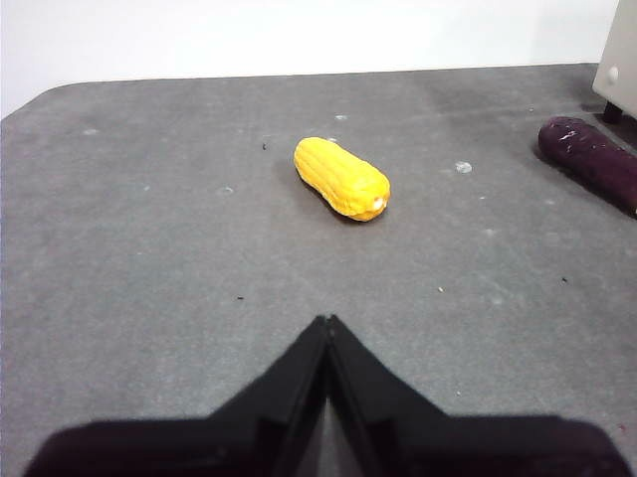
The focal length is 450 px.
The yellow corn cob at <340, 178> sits 36.1 cm from the camera.
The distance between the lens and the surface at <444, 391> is 24.0 cm.
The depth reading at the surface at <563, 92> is 61.9 cm.
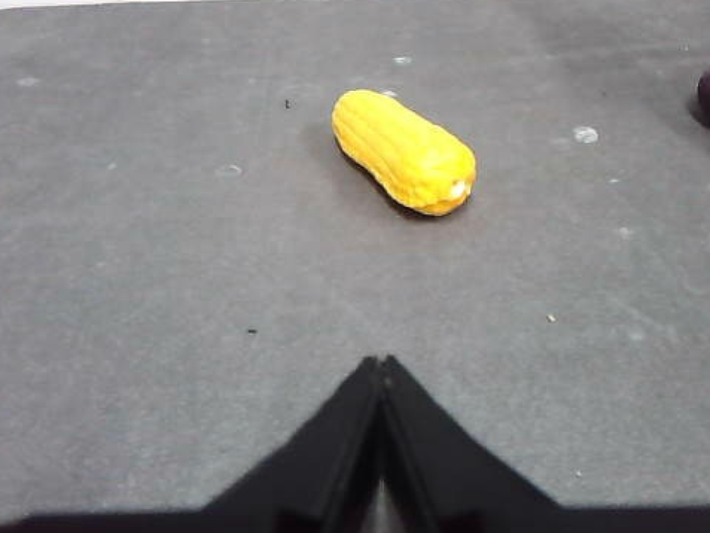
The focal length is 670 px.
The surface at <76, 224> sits 37.6 cm from the camera.
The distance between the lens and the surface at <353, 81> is 52.7 cm.
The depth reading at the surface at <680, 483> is 23.3 cm.
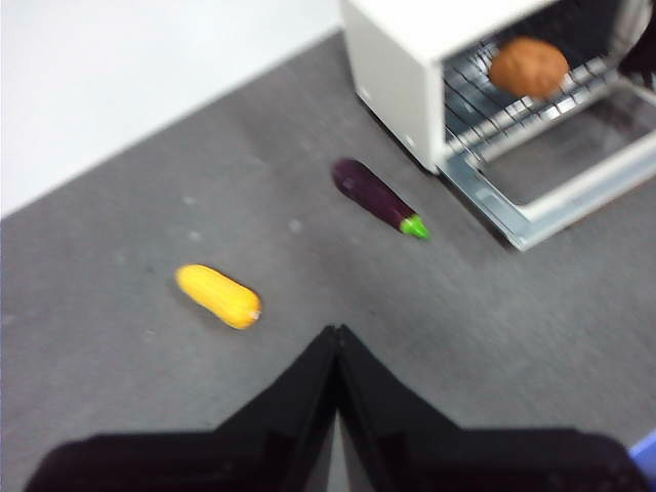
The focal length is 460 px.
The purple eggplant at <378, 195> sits 58.4 cm from the camera.
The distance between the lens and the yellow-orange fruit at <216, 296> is 55.6 cm.
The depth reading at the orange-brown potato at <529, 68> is 52.6 cm.
